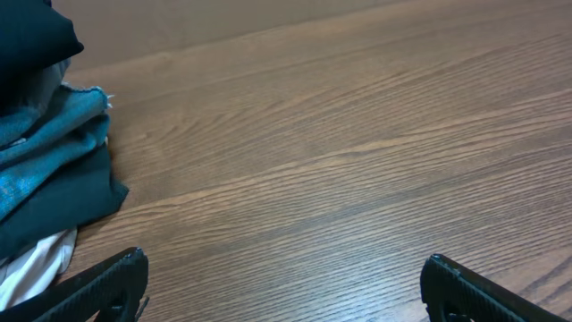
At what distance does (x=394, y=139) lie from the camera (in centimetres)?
32.3

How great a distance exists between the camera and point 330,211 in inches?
10.52

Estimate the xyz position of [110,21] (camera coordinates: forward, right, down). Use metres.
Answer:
(0.496, -0.305, -0.242)

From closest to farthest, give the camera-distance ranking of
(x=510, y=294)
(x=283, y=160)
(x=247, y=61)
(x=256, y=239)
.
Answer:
(x=510, y=294) < (x=256, y=239) < (x=283, y=160) < (x=247, y=61)

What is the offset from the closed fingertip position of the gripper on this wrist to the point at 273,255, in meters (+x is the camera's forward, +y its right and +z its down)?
(0.147, -0.010, 0.044)

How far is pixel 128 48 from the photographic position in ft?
1.75

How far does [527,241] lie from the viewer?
0.23m

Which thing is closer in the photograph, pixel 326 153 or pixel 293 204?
pixel 293 204

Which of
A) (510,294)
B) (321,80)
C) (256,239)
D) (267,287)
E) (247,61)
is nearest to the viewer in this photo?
(510,294)

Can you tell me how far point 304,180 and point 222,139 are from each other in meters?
0.12

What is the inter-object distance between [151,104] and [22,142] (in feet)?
0.67

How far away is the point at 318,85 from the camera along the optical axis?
0.41 m

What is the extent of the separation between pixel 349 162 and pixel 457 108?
0.529ft

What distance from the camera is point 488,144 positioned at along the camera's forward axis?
304mm

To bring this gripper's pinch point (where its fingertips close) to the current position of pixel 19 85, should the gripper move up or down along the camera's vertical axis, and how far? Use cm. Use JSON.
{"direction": "up", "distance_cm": 9.1}

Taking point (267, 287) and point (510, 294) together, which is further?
point (267, 287)

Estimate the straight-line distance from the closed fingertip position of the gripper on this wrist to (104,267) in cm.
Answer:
5.1

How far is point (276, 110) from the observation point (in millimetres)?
383

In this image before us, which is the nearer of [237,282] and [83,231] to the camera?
[237,282]

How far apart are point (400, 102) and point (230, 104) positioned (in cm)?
22.7

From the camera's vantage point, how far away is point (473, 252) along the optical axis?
0.23 m

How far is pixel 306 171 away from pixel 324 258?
0.10 m

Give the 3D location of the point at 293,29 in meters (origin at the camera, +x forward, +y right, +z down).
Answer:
(0.563, 0.013, -0.258)

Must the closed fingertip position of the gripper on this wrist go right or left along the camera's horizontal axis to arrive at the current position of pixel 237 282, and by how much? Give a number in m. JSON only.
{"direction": "left", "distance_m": 0.038}

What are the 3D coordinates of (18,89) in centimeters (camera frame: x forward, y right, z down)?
(21.8, -20.4, -5.5)

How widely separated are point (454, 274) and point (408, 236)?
0.577ft

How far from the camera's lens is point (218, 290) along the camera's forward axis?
0.743ft
